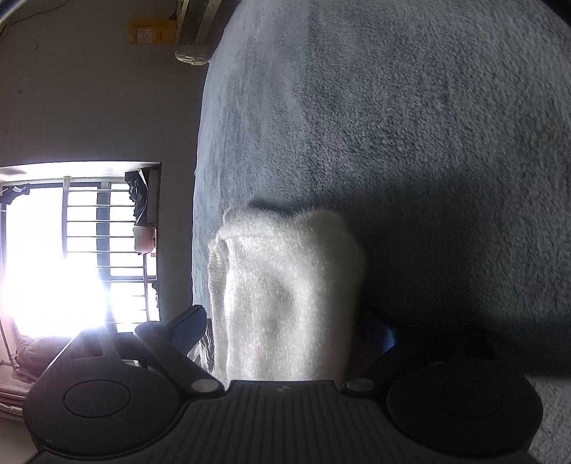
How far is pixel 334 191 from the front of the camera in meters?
0.16

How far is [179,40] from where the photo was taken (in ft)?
3.56

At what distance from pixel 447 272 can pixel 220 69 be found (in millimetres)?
619

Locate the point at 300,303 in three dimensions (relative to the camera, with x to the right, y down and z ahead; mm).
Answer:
(9, 32, 140)

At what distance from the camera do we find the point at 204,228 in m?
0.56

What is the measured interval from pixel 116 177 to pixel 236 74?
1.97 m

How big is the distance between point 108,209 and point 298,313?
2242mm

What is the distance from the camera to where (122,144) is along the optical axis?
4.013 feet

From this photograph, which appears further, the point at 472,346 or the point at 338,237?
the point at 338,237

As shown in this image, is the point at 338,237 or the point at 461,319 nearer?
the point at 461,319

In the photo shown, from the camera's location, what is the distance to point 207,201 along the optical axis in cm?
51.8

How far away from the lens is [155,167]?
141.6 cm

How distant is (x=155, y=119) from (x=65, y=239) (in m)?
1.33

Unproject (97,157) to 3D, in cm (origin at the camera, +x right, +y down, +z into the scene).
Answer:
(-104.5, -49.0, 117.1)

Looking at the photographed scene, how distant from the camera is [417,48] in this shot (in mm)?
85

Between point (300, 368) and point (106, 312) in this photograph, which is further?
point (106, 312)

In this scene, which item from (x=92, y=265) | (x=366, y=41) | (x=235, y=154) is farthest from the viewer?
(x=92, y=265)

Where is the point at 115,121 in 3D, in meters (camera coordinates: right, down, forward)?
(-0.946, -0.694, 1.170)

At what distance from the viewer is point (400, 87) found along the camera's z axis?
0.331 ft

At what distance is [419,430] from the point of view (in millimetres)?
39

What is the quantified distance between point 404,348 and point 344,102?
0.13m

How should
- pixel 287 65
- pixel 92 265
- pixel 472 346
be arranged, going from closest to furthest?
pixel 472 346 < pixel 287 65 < pixel 92 265

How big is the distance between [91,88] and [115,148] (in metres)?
0.44
